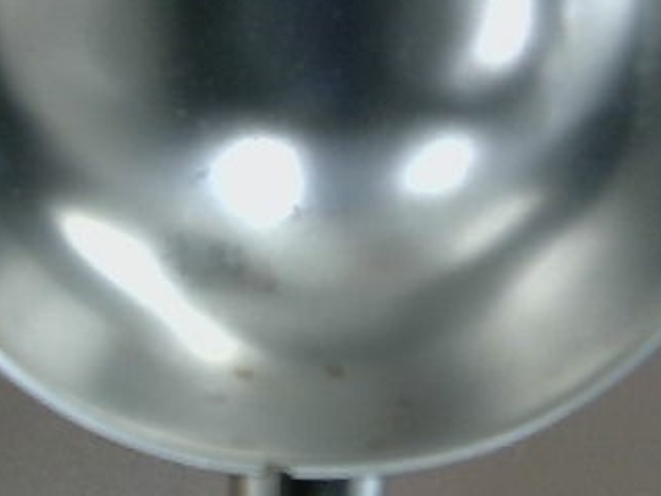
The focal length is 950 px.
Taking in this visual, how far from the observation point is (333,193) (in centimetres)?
13.2

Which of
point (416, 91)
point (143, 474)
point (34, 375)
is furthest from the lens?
point (143, 474)

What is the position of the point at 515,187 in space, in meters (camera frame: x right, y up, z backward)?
(0.025, 0.009, -0.136)

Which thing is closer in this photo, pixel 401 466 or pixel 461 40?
pixel 401 466

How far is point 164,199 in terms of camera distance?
12.7cm

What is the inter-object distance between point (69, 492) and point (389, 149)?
5.21 inches

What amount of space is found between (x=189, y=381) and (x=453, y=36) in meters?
0.06

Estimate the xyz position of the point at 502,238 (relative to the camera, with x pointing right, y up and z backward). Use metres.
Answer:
(0.023, 0.001, -0.134)

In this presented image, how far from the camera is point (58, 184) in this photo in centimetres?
12.4

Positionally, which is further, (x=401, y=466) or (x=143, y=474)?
(x=143, y=474)

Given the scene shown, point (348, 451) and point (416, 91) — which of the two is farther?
point (416, 91)

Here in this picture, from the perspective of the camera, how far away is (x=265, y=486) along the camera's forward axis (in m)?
0.11

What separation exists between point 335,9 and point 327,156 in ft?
0.07

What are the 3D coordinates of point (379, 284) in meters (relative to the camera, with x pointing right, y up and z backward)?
(0.006, -0.005, -0.129)

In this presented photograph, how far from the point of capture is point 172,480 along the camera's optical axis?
0.740 ft

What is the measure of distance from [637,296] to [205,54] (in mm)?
66

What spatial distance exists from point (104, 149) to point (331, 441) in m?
0.05

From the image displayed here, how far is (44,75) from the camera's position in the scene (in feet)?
0.41

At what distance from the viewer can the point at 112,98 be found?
128 millimetres

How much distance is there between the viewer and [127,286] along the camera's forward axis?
12.2cm

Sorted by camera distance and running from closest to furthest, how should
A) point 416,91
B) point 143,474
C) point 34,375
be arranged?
point 34,375 → point 416,91 → point 143,474

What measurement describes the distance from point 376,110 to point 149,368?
0.05 metres

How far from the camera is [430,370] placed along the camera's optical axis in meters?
0.12
